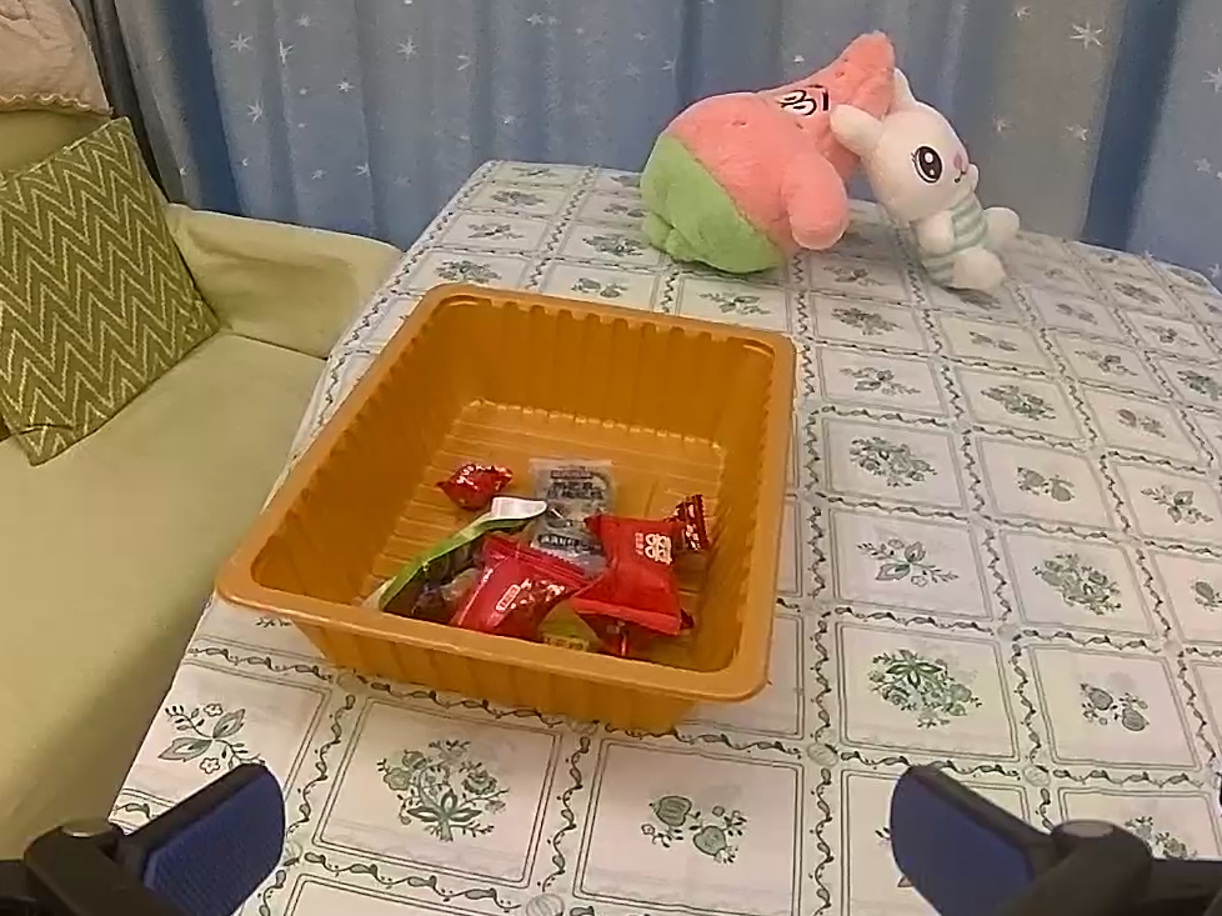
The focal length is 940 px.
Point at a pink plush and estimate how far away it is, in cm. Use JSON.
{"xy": [759, 174], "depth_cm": 64.6}
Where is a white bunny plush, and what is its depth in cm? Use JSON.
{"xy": [931, 188], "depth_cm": 66.6}
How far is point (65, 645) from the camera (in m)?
0.847
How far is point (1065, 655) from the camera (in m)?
0.427
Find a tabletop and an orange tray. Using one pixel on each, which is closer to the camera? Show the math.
Tabletop: pixel (1090, 556), depth ≈ 48.5 cm
Orange tray: pixel (769, 455), depth ≈ 43.4 cm
Comparison: 43.4 < 48.5
Answer: orange tray
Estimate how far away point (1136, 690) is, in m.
0.410
